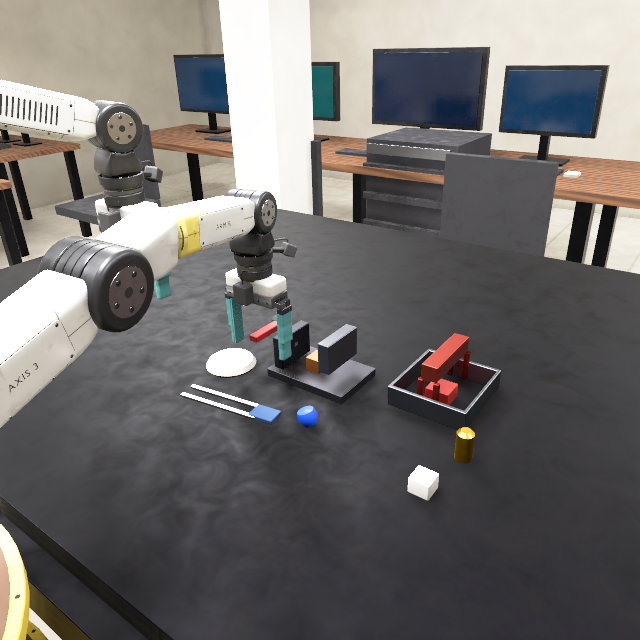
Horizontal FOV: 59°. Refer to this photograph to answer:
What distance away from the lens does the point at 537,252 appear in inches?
96.04

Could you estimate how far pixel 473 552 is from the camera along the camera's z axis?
729mm

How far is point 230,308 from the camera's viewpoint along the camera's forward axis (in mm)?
1080

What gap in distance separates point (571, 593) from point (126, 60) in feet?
21.932

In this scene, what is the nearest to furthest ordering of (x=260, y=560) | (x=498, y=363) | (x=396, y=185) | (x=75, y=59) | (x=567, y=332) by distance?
1. (x=260, y=560)
2. (x=498, y=363)
3. (x=567, y=332)
4. (x=396, y=185)
5. (x=75, y=59)

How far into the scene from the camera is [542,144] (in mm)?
3373

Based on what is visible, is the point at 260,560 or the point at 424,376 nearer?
the point at 260,560

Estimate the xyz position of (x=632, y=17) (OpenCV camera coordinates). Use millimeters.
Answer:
(2385, -2309, 4287)

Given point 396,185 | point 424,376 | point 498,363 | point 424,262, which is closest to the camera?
point 424,376

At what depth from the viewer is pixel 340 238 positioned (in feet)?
6.152

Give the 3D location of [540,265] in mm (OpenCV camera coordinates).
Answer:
(632, -156, 1609)

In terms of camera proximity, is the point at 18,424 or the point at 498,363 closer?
the point at 18,424

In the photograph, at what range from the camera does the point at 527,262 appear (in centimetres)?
163.2

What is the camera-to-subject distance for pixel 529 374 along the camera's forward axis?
110.1 cm

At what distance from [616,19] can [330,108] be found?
7.744 ft

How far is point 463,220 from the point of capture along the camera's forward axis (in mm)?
2587

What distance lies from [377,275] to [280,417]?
0.690 m

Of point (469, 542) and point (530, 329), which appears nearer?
point (469, 542)

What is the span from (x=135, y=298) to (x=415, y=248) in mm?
1220

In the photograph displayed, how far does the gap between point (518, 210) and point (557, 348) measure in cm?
138.7

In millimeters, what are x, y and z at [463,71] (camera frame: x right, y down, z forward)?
(886, -1534, 3468)

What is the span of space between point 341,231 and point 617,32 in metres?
3.836

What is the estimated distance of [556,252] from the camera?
4.121 m
